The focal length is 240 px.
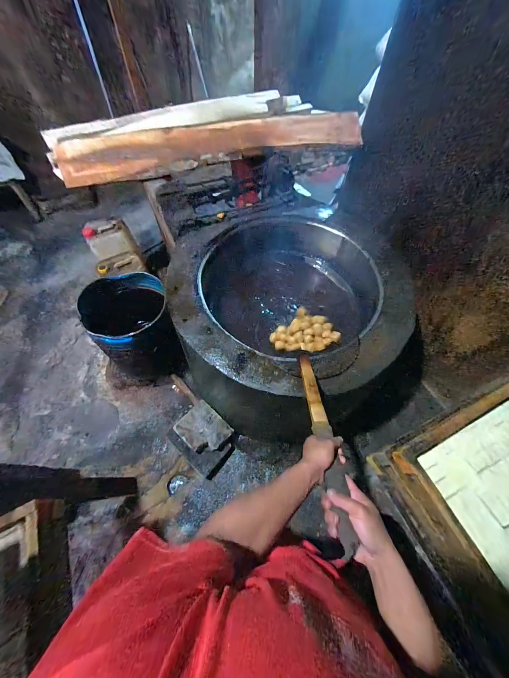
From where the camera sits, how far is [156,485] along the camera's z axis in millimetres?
1218

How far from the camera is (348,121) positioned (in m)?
1.355

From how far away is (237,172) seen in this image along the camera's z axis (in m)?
1.292

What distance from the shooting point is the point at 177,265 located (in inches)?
43.81

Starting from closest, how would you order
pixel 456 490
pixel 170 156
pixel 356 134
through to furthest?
1. pixel 456 490
2. pixel 170 156
3. pixel 356 134

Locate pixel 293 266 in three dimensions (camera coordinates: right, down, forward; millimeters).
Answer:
(232, -435, 1457)

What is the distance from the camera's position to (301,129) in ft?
4.265

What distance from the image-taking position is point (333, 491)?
17.65 inches

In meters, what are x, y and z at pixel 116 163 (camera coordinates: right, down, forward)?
(-0.634, -0.809, 1.120)

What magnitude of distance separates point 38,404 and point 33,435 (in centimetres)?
17.3

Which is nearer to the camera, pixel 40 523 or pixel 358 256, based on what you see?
pixel 40 523

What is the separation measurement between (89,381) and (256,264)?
1226 mm

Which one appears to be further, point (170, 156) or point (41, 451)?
point (41, 451)

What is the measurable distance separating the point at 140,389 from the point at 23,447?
0.707 m

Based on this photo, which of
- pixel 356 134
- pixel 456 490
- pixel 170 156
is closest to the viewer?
pixel 456 490

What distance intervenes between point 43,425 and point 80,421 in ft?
0.693

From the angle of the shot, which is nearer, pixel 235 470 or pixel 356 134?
pixel 235 470

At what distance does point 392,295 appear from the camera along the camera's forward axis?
1.035 m

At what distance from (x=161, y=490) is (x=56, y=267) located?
6.517 ft

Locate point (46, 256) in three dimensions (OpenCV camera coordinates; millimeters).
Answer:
(-1764, -699, 2064)

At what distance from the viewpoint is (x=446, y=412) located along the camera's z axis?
0.673 meters

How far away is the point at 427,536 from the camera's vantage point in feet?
1.916

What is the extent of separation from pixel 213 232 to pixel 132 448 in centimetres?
122.2
